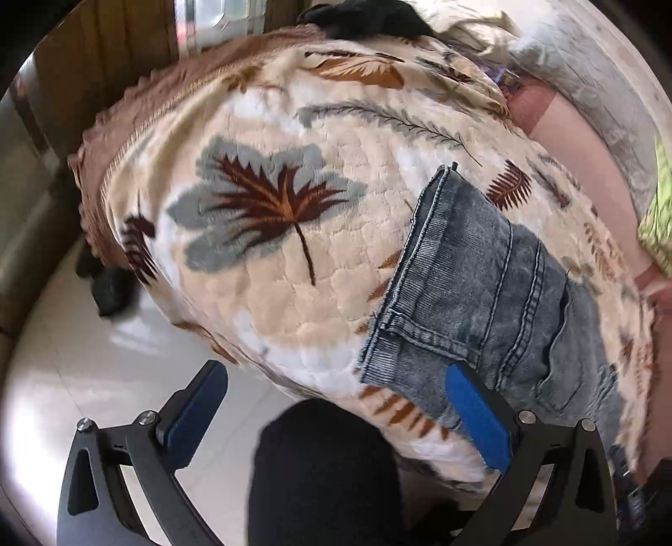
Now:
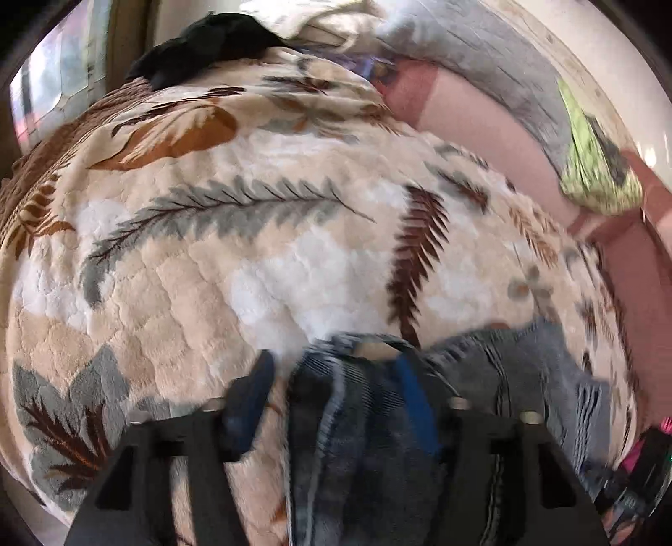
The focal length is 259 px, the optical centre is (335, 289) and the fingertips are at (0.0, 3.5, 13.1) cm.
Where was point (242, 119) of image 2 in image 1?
[407, 79]
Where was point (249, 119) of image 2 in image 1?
[411, 81]
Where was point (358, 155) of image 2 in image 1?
[479, 128]
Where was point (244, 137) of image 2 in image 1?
[407, 91]
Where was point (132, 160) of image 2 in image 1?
[330, 75]
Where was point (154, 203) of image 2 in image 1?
[351, 101]
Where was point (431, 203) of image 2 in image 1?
[522, 179]
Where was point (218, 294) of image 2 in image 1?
[389, 151]
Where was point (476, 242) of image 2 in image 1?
[548, 216]
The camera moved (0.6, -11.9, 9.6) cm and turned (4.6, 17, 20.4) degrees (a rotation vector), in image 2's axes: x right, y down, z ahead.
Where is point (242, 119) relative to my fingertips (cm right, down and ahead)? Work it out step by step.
Match in image 1: (407, 79)
Lens distortion: too large to triangulate
Depth by eye ~ 22.4 cm
Right of the camera ~ -10.0 cm
Down from the camera ~ -18.5 cm
Offset = (right, down, depth) - fingertips = (-10.0, -18.5, 22.4) - (0.0, 3.5, 13.1) = (-10.0, -22.0, 9.3) cm
If I closed now, would that point be between the fingertips? no
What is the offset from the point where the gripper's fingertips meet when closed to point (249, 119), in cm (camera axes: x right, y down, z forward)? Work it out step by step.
Match in image 1: (411, 81)
Lens distortion: too large to triangulate
Depth by eye ~ 23.1 cm
Right of the camera ~ -9.6 cm
Down from the camera ~ -18.9 cm
Offset = (right, down, depth) - fingertips = (-9.6, -18.9, 23.1) - (0.0, 3.5, 13.1) = (-9.6, -22.4, 10.0) cm
If I closed now, would that point be between the fingertips? no
